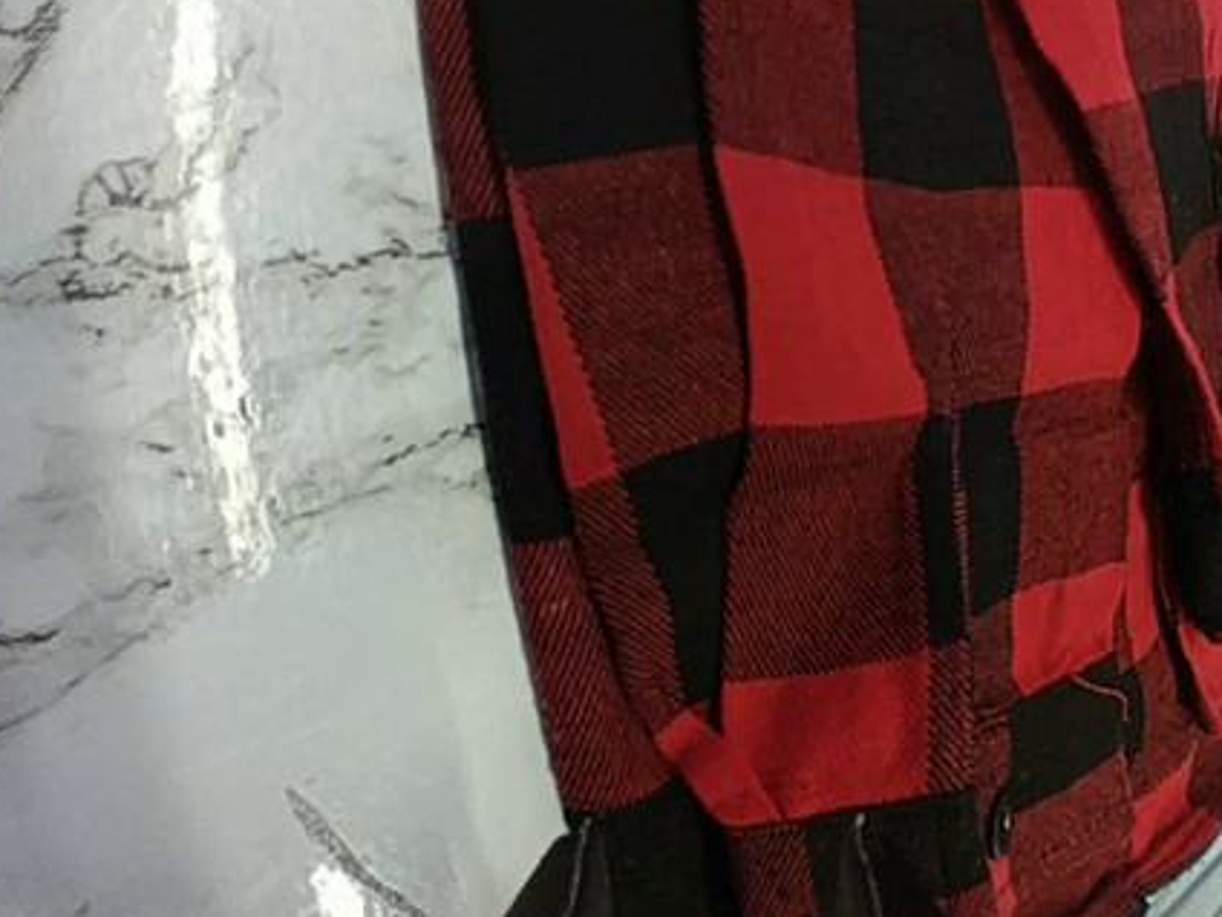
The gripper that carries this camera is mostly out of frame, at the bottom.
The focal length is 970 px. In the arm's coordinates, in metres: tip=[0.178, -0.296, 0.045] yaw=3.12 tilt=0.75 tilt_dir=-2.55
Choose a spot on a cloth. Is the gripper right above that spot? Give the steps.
Cloth: pixel (854, 33)
Going straight down, the gripper lands at: (559, 764)
Error right in the picture: about 0.047 m
Error up in the picture: about 0.101 m
Picture right, in the arm's axes = (cos(yaw), sin(yaw)) = (cos(3.12), sin(3.12)) = (-1.000, 0.022)
Picture up, in the arm's axes = (-sin(yaw), cos(yaw)) = (-0.022, -1.000)
Move = error right * picture right + error up * picture up = 0.047 * (-1.000, 0.022) + 0.101 * (-0.022, -1.000) = (-0.049, -0.100) m
New position = tip + move = (0.178, -0.296) + (-0.049, -0.100) = (0.129, -0.396) m
Length of the move = sqrt((-0.049)^2 + (-0.100)^2) = 0.111 m
Lined up (within 0.02 m)? 0.111 >= 0.02, so no
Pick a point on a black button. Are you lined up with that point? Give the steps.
Black button: pixel (1001, 814)
Going straight down, the gripper lands at: (559, 764)
Error right in the picture: about 0.076 m
Error up in the picture: about -0.028 m
Picture right, in the arm's axes = (cos(yaw), sin(yaw)) = (cos(3.12), sin(3.12)) = (-1.000, 0.022)
Picture up, in the arm's axes = (-sin(yaw), cos(yaw)) = (-0.022, -1.000)
Move = error right * picture right + error up * picture up = 0.076 * (-1.000, 0.022) + (-0.028) * (-0.022, -1.000) = (-0.075, 0.030) m
New position = tip + move = (0.178, -0.296) + (-0.075, 0.030) = (0.103, -0.266) m
Length of the move = sqrt((-0.075)^2 + 0.030^2) = 0.081 m
Lined up (within 0.02 m)? 0.081 >= 0.02, so no
